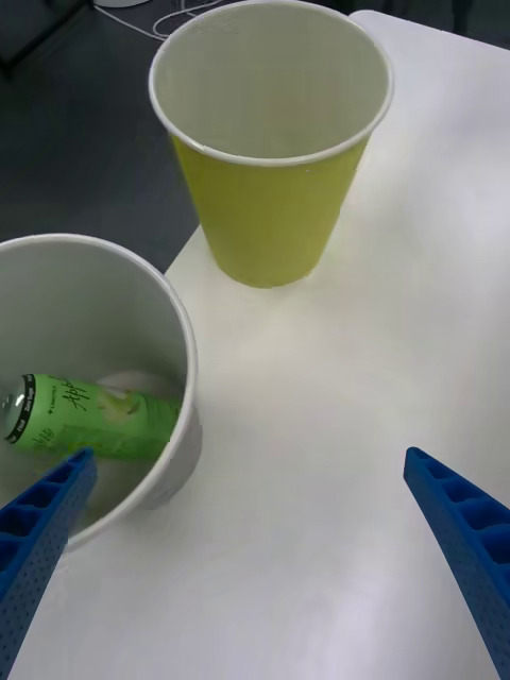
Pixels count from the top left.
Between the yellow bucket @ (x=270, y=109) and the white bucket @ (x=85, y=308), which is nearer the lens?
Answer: The white bucket
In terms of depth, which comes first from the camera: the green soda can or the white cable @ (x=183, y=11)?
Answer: The green soda can
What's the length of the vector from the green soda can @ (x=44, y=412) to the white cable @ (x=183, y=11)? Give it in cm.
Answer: 235.9 centimetres
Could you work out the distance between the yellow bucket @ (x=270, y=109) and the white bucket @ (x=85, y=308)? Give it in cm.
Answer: 31.4 centimetres
